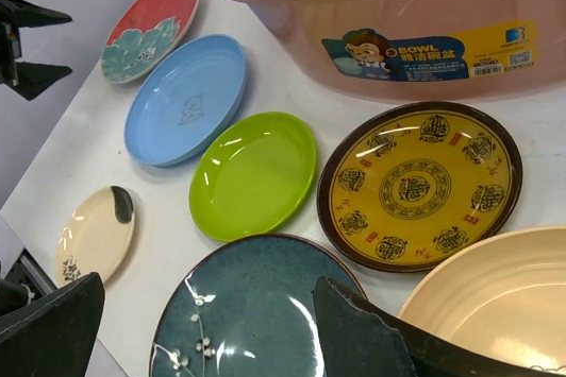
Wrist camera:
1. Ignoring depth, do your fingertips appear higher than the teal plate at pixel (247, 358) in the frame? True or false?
True
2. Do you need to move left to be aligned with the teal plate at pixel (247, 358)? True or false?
False
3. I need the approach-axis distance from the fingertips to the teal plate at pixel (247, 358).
About 6 cm
